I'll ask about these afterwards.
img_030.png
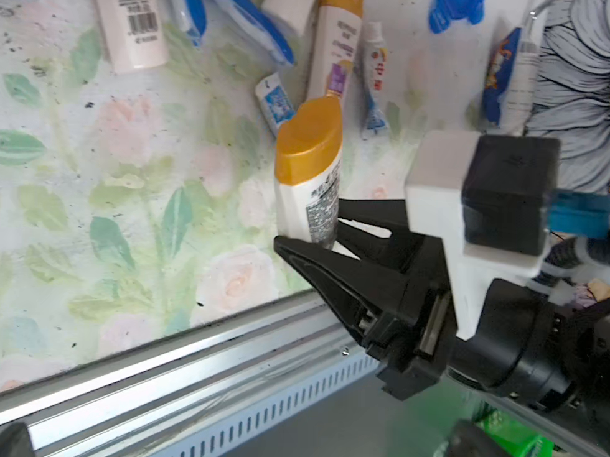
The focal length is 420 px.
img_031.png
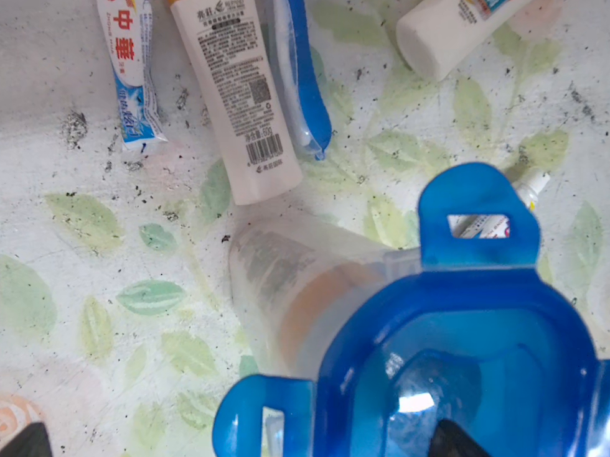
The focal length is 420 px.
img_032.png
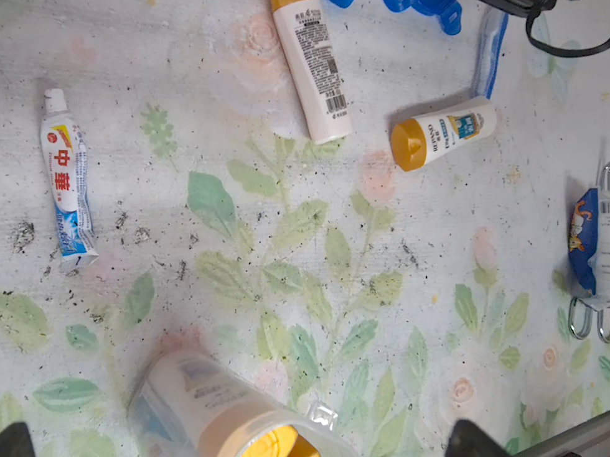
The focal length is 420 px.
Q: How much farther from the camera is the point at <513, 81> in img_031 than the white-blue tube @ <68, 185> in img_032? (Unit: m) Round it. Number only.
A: 0.06
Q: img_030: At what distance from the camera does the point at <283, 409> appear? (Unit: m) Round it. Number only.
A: 0.46
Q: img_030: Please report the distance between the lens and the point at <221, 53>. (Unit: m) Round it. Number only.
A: 0.30
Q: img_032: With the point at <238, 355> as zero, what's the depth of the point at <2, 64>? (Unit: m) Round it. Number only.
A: -0.09
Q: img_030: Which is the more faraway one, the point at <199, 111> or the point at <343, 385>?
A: point at <343, 385>
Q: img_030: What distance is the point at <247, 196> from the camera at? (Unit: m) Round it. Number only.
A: 0.36
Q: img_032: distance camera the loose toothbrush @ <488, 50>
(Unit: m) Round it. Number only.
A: 0.46
